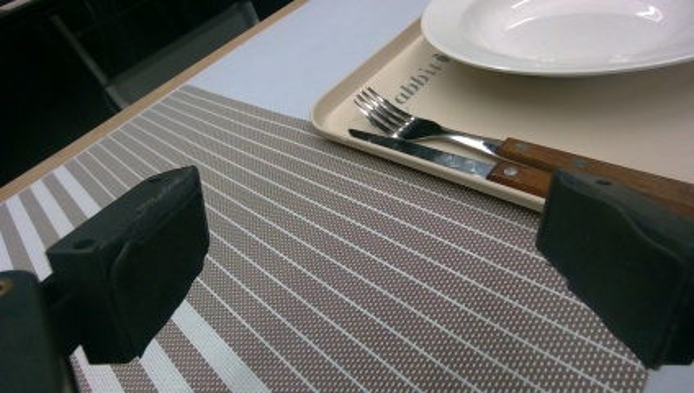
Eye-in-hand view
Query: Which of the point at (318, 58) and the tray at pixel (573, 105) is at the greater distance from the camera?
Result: point at (318, 58)
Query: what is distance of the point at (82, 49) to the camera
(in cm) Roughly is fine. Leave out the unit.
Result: 136
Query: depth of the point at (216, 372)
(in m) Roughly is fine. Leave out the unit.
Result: 0.16
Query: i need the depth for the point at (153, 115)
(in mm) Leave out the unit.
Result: 380
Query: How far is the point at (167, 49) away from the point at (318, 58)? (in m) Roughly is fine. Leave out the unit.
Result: 1.58
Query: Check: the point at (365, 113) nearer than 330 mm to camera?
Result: Yes.
